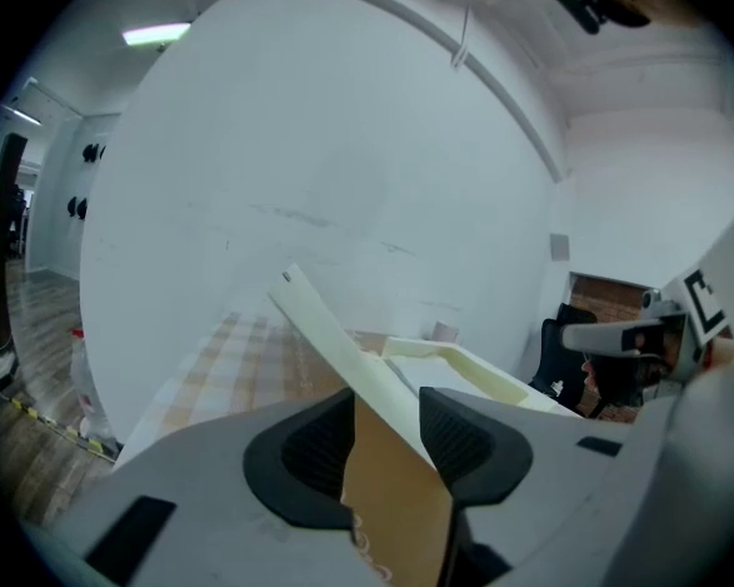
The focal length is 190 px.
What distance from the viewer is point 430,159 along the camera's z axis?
56.8 centimetres

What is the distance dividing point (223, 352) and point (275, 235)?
0.307m

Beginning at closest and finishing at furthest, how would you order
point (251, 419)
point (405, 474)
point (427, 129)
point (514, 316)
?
point (251, 419), point (405, 474), point (427, 129), point (514, 316)

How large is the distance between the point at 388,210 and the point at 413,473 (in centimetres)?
60.7

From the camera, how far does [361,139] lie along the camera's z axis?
478mm

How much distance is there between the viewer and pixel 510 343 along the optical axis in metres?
1.033

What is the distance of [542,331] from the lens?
3.347 feet

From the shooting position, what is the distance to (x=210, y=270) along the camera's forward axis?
41.7cm

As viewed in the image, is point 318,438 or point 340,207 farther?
point 340,207

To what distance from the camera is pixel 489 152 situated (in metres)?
0.661

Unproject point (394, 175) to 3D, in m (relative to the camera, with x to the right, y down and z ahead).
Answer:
(0.081, -0.372, 0.537)

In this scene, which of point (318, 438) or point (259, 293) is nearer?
point (318, 438)

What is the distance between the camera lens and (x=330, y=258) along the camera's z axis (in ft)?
1.724

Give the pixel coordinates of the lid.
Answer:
(341, 343)

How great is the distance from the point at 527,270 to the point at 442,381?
1.075 meters

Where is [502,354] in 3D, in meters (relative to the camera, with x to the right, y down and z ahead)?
(0.871, 0.398, 1.013)

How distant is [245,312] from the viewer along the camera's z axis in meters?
0.469

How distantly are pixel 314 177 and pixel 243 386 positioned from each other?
19.78 inches
